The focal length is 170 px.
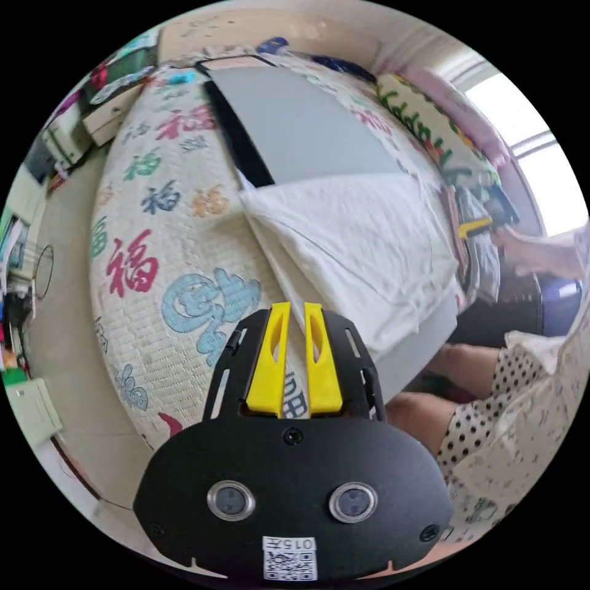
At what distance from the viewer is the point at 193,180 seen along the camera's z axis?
29.5 centimetres

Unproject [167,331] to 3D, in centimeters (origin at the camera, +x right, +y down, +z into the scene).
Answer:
(-24.9, 5.5, 26.7)

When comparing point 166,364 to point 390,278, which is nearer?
point 166,364

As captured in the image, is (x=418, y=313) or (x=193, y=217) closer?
(x=193, y=217)

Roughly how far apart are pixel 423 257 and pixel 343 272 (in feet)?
1.20

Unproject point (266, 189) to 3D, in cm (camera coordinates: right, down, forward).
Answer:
(-7.5, -25.2, 33.7)

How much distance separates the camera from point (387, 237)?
438mm

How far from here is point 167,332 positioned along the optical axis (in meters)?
0.27

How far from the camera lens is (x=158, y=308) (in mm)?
265

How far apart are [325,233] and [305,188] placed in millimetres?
129

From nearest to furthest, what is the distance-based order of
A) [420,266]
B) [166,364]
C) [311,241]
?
[166,364] → [311,241] → [420,266]

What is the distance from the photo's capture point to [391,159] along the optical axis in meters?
0.53

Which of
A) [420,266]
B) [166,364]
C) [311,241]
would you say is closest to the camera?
[166,364]

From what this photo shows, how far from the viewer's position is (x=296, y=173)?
1.198 ft

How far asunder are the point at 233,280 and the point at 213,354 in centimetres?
14.5

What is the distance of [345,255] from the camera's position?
1.270 ft

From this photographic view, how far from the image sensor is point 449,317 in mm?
557

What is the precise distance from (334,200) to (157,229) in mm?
419

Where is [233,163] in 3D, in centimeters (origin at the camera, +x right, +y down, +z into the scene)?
(-16.3, -34.0, 32.5)

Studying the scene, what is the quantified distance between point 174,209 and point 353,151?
0.57m

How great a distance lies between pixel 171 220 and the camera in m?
0.28

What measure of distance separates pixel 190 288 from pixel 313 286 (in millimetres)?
245
